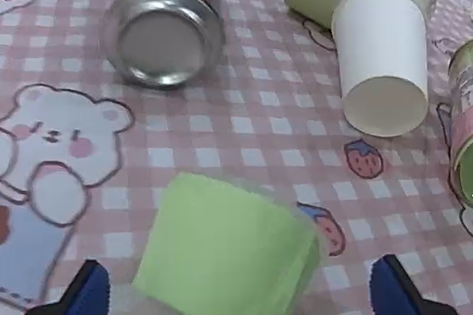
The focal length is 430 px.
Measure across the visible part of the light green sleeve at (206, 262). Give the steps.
Physical size ≈ 5.1 cm
Endpoints: (147, 238), (297, 299)
Apparent size = √((297 - 147)² + (299 - 238)²) = 162 px
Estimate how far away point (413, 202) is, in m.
0.23
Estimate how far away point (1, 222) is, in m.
0.16
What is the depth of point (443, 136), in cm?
29.2
